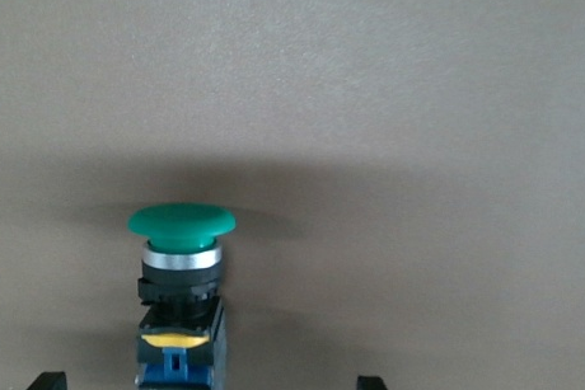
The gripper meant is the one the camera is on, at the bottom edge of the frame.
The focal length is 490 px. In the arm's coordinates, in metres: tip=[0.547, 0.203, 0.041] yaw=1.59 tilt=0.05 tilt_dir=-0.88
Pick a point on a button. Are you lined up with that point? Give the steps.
Button: pixel (179, 309)
Spot straight below the gripper: (220, 366)
Error right in the image ≈ -0.014 m
Error up in the image ≈ 0.021 m
Image right, in the arm's axes = (cos(yaw), sin(yaw)) = (cos(1.59), sin(1.59)) = (-0.019, 1.000)
Image up, in the arm's axes = (-sin(yaw), cos(yaw)) = (-1.000, -0.019)
Move = error right * image right + error up * image up = -0.014 * (-0.019, 1.000) + 0.021 * (-1.000, -0.019) = (-0.021, -0.014) m
Goal = tip + move = (0.547, 0.203) + (-0.021, -0.014) = (0.526, 0.189) m
Distance to move = sqrt((-0.021)^2 + (-0.014)^2) = 0.025 m
Lined up (within 0.02 m)? 0.025 >= 0.02, so no
